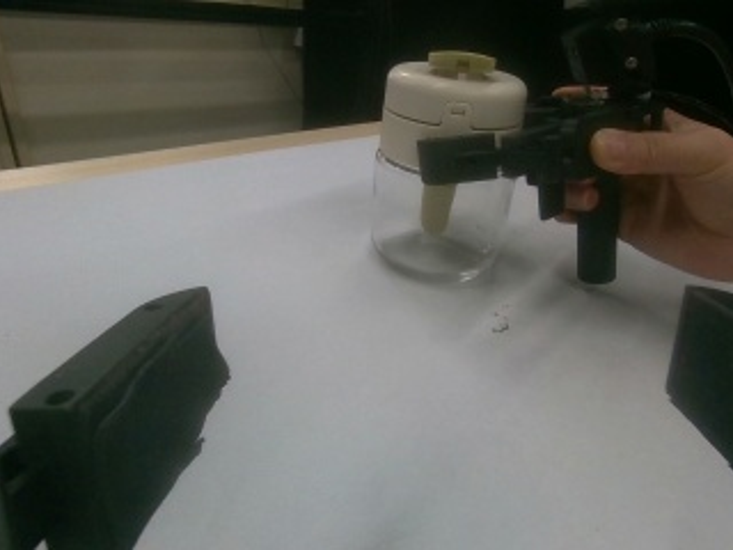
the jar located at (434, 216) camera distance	0.279m
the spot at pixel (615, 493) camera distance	0.181m
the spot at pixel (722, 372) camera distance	0.078m
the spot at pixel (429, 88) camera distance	0.251m
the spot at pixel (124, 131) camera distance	1.499m
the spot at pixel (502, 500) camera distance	0.176m
